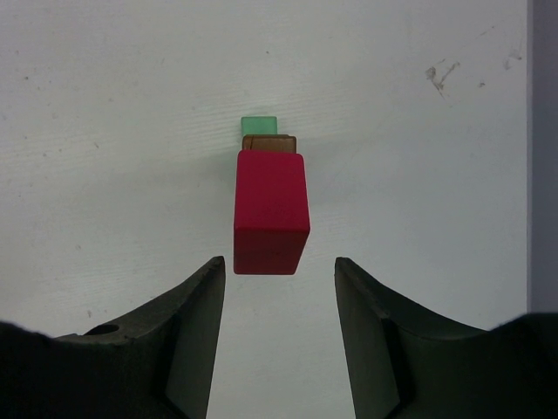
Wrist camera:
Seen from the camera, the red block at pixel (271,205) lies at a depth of 138 mm.
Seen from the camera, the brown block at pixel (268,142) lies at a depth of 184 mm.
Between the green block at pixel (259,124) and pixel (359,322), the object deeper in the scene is the green block at pixel (259,124).
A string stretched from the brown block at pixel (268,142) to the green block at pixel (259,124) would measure 108 mm.
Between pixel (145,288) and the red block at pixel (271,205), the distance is 238 mm.
